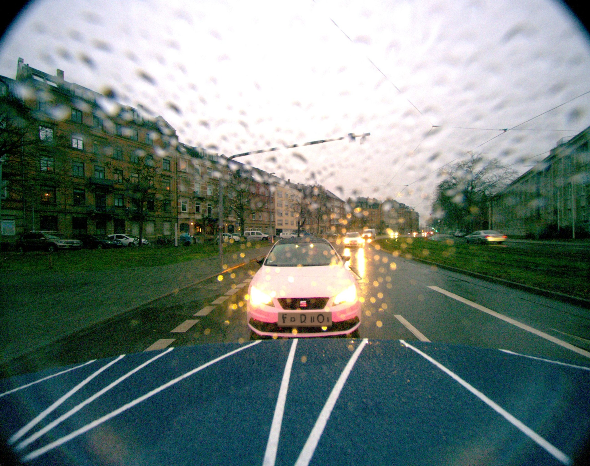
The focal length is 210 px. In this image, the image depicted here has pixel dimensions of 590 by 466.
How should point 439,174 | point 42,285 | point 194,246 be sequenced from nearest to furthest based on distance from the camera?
point 42,285 → point 194,246 → point 439,174

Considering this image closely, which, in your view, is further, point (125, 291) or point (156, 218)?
point (156, 218)

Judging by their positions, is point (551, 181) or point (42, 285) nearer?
point (42, 285)

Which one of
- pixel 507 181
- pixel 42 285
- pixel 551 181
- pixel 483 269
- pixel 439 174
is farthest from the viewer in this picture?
pixel 439 174

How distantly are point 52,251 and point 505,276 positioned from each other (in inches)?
1063

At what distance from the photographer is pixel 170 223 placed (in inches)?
1392

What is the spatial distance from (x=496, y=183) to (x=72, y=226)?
233 ft

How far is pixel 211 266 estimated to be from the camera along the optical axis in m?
10.3

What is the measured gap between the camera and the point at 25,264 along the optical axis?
10.9 m

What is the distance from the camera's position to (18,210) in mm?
22369

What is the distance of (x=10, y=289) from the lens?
6.07 m

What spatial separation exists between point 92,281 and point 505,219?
261 feet

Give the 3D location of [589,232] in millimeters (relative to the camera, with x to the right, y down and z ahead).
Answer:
(32854, -344, 23195)

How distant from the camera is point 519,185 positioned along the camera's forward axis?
44.7m

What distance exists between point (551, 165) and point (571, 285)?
42417 mm

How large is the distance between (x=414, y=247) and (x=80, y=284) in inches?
868

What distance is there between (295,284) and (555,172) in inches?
1913

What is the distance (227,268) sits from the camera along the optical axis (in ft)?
32.6

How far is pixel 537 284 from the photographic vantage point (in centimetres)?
571

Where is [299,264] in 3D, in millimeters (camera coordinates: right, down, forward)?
(103, 840, 5865)

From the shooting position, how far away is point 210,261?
12324 mm

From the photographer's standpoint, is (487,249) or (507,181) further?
(507,181)

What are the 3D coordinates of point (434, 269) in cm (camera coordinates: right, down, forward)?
(567, 138, 848)
